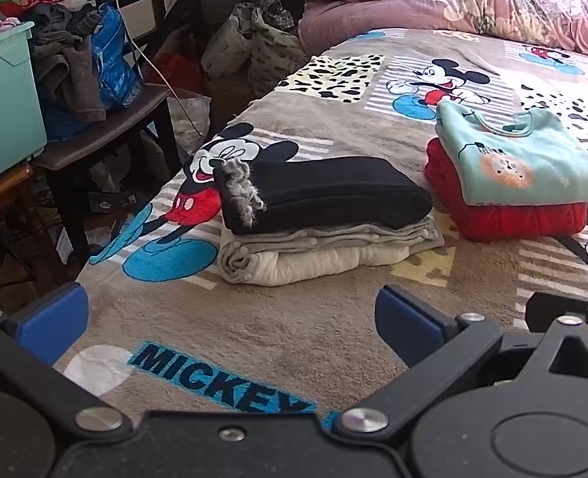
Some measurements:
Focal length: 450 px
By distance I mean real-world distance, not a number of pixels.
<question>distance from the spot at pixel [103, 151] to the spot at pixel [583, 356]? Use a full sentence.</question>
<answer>The distance separating the spot at pixel [103, 151] and the spot at pixel [583, 356] is roughly 109.2 centimetres.</answer>
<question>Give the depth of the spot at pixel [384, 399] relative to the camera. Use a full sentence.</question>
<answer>From the viewpoint of this photo, the spot at pixel [384, 399] is 6.9 centimetres away.</answer>
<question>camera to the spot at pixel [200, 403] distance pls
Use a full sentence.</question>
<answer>The camera is separated from the spot at pixel [200, 403] by 36.3 centimetres.</answer>
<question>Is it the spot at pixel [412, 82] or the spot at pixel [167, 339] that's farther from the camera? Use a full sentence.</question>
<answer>Of the spot at pixel [412, 82] and the spot at pixel [167, 339], the more remote from the camera is the spot at pixel [412, 82].</answer>
